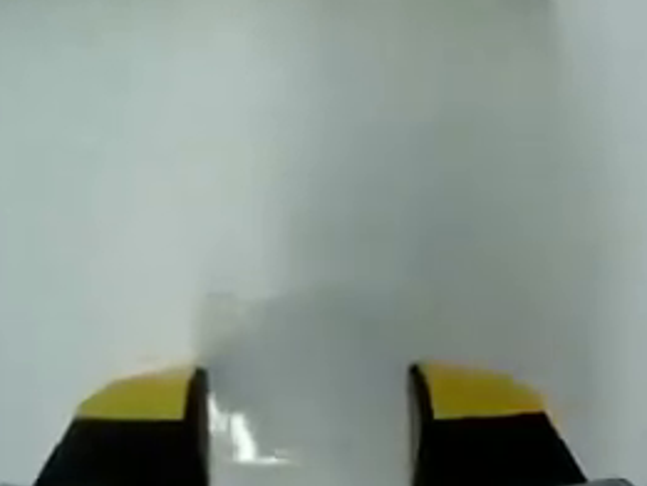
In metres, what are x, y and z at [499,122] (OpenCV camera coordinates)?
(0.049, -0.032, 0.138)

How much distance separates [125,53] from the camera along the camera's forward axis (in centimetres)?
13.5

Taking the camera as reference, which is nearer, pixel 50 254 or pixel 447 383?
pixel 447 383

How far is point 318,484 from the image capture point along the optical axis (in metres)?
0.142

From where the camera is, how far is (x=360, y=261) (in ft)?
0.456

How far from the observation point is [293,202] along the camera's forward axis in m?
0.138

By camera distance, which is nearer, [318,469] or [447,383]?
[447,383]

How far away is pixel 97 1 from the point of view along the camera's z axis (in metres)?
0.134

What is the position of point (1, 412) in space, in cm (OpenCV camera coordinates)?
(-10.0, 5.9, 14.0)

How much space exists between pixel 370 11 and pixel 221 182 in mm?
63

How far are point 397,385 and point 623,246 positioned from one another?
7.7 cm

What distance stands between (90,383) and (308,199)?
0.272ft

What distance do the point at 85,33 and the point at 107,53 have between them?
0.42 inches

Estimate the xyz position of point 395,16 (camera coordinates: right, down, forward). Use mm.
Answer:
(21, -62, 136)

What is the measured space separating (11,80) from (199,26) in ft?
0.205

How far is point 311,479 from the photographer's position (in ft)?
0.465

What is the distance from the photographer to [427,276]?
0.139 m

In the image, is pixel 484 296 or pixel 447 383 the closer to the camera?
pixel 447 383

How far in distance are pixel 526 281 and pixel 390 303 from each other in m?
0.039

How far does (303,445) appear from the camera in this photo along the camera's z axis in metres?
0.141

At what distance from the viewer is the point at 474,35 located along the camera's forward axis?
0.136 meters
